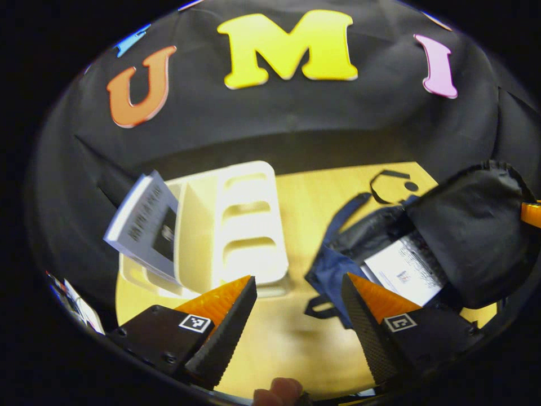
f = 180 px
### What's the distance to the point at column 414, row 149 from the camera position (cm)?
The camera is 42.0 centimetres from the point at column 414, row 149.

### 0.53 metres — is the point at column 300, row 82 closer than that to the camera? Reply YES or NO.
YES.

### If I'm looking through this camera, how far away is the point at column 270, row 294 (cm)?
Estimated at 28.5 centimetres.

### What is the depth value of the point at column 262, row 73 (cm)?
30.7 centimetres, roughly.

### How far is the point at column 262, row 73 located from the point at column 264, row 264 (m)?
Just about 0.432 metres.

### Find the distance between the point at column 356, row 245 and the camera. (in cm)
Estimated at 27.6 centimetres.

